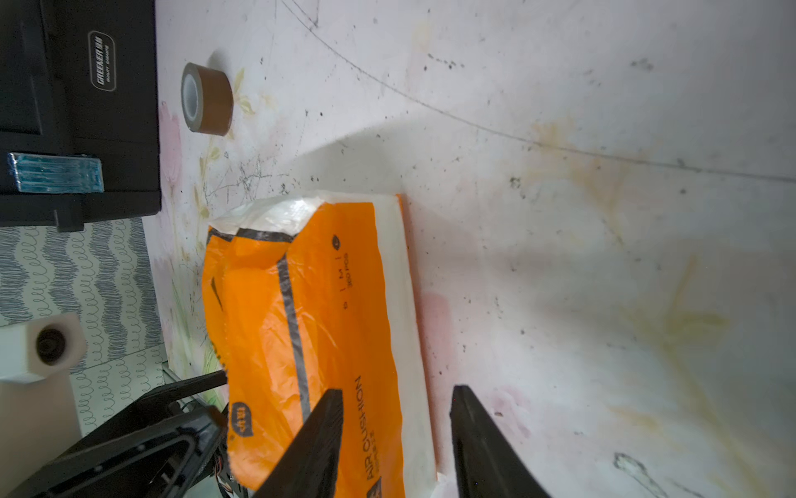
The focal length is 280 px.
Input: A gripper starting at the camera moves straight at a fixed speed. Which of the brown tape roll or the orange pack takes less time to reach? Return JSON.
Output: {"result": "the orange pack"}
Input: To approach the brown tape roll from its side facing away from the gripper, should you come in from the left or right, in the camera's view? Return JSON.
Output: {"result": "left"}
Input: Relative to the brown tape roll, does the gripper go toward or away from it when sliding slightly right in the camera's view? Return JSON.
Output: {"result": "away from"}
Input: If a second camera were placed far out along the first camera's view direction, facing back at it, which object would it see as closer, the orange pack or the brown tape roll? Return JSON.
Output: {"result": "the brown tape roll"}
